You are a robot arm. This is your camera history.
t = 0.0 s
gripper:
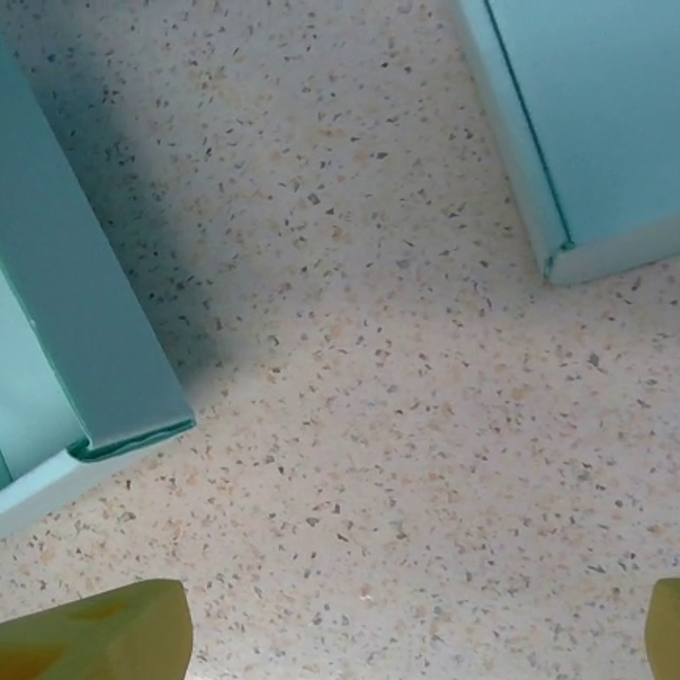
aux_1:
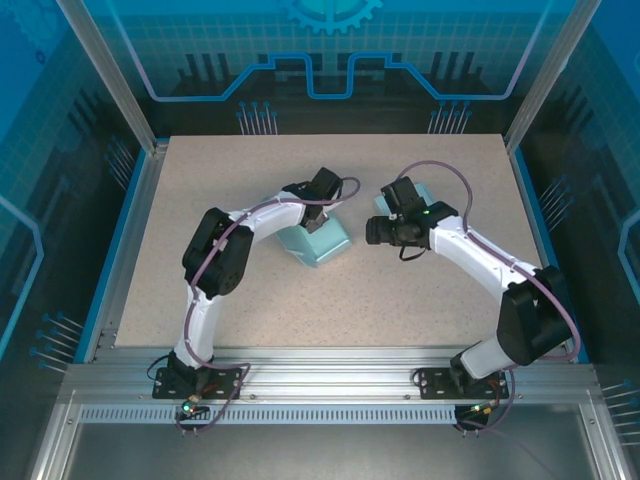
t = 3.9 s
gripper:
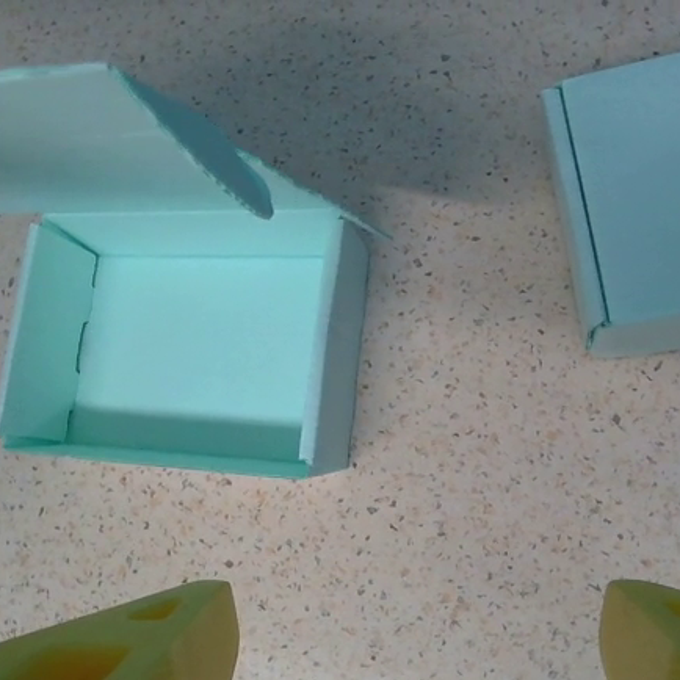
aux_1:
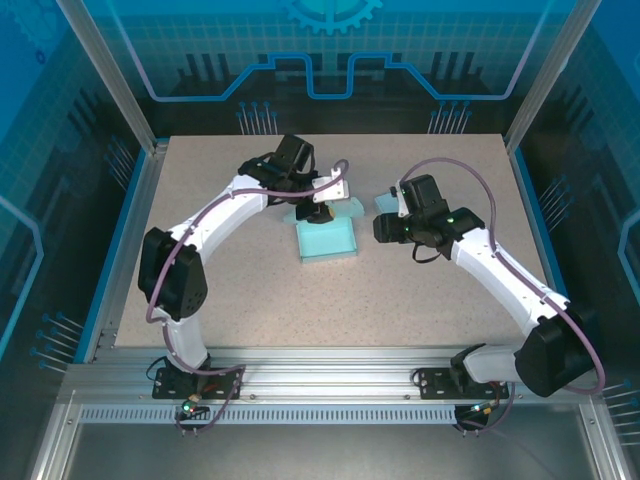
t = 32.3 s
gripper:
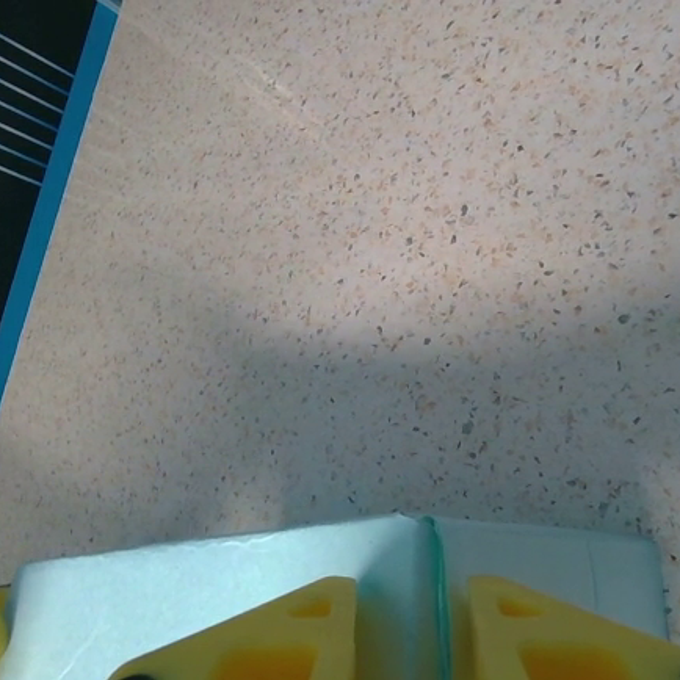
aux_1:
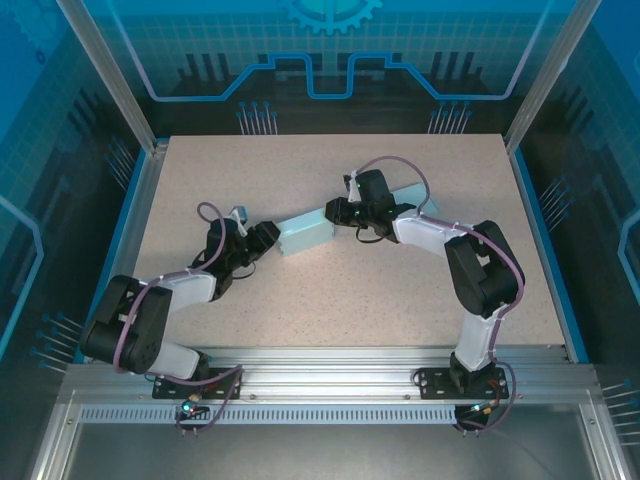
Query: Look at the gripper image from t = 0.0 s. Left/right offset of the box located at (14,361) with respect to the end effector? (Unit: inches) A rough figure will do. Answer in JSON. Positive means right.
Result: {"right_in": -6}
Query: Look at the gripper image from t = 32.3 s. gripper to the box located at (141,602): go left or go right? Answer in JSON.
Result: {"answer": "left"}
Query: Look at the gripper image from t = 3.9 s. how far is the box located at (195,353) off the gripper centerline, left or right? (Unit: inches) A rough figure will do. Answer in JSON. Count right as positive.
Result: {"right_in": -4}
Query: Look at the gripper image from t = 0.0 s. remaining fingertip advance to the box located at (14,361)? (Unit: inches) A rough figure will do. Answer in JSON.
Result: {"answer_in": 6}
